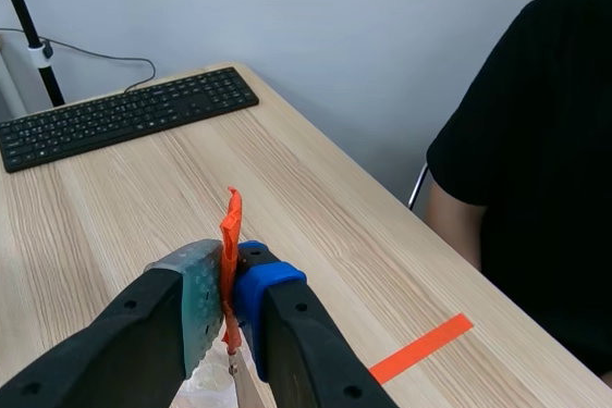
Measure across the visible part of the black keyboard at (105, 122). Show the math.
Real size ≈ 42.0 cm
Opposite edges: (0, 149), (248, 86)
Apparent size = √((248 - 0)² + (149 - 86)²) = 256 px
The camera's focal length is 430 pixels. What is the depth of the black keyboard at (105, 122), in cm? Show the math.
Distance from the camera = focal length × real size / apparent size = 430 × 42.0 / 256 = 70.5 cm
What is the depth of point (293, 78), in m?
0.863
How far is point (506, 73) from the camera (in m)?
0.482
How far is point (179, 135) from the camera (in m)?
0.700
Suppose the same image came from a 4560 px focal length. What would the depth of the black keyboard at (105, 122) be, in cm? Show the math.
Distance from the camera = focal length × real size / apparent size = 4560 × 42.0 / 256 = 748.1 cm
